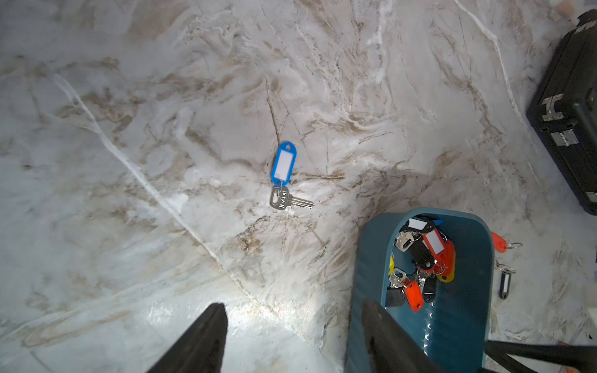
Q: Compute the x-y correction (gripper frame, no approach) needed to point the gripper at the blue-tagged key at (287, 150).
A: 0.9 centimetres to the left, 2.2 centimetres up
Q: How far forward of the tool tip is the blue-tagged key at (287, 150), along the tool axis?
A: around 16.4 centimetres
